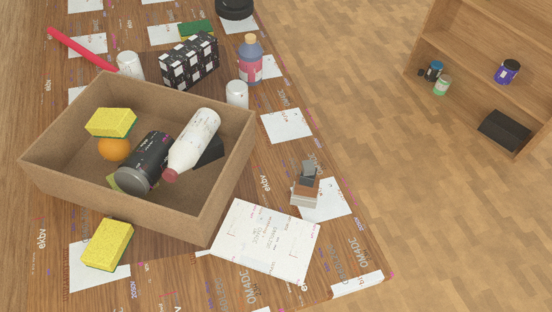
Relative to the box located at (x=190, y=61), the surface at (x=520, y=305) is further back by 52.7 cm.
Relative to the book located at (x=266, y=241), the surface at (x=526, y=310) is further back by 74.0 cm.
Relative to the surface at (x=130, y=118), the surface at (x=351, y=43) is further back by 172.6 cm.
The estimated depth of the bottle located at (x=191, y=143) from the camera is 79.1 cm.
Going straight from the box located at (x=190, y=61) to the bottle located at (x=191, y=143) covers 32.6 cm.
